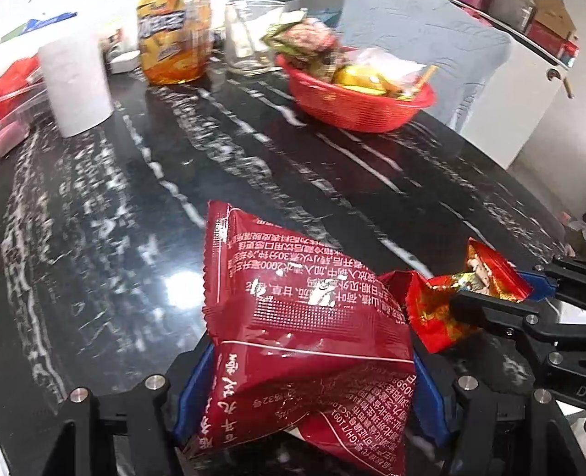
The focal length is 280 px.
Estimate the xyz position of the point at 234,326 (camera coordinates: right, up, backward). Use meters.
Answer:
(-0.018, -0.026, -0.080)

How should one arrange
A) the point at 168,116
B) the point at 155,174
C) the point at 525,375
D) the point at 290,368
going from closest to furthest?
1. the point at 290,368
2. the point at 525,375
3. the point at 155,174
4. the point at 168,116

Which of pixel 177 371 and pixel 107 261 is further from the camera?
pixel 107 261

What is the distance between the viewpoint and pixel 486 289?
0.130 meters

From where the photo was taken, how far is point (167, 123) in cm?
26.2

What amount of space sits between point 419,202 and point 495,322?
0.148 meters

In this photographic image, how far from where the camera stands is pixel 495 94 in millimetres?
1074

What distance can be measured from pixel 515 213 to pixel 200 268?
325mm

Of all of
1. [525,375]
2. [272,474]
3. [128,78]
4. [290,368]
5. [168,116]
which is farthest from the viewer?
[128,78]

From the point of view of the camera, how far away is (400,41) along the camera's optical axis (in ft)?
1.678

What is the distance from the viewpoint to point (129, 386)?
0.392ft

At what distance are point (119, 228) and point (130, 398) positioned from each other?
152mm

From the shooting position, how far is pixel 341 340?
2.99 inches

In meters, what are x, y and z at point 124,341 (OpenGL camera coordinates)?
(-0.099, -0.058, -0.134)

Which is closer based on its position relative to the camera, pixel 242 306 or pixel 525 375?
pixel 242 306

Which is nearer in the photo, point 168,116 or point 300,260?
point 300,260

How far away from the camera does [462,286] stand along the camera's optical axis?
0.138 metres

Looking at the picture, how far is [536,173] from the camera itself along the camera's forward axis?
181.0 cm

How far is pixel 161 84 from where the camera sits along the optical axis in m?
0.320

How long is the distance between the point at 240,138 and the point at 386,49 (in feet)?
1.737

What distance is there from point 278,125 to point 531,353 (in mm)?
277

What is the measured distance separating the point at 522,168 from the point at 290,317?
9.051ft

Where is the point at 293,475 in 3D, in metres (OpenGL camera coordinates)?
(-0.002, -0.118, -0.104)
